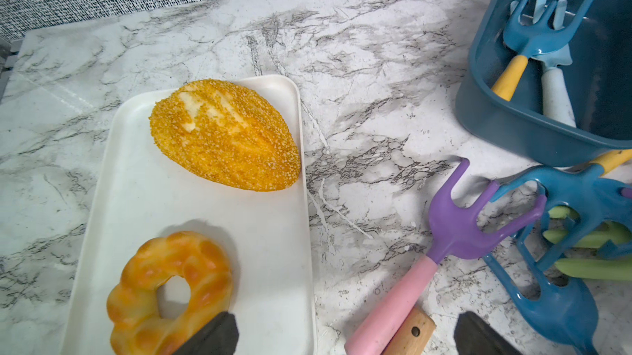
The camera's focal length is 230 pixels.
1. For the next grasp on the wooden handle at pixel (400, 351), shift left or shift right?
right
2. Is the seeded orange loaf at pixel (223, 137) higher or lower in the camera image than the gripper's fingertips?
higher
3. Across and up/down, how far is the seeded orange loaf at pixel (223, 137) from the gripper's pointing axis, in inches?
left: 4.1 in / up: 1.4 in
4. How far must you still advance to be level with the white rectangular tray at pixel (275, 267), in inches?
4.1 in
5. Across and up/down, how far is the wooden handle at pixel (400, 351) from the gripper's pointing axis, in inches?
right: 1.8 in / down: 3.9 in
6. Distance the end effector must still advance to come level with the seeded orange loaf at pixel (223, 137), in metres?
0.140 m
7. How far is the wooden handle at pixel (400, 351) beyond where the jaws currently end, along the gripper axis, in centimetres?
4.7 cm
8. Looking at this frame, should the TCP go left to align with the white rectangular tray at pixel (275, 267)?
yep
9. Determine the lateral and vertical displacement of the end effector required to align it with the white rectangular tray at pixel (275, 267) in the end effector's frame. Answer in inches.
left: 2.4 in / down: 2.8 in
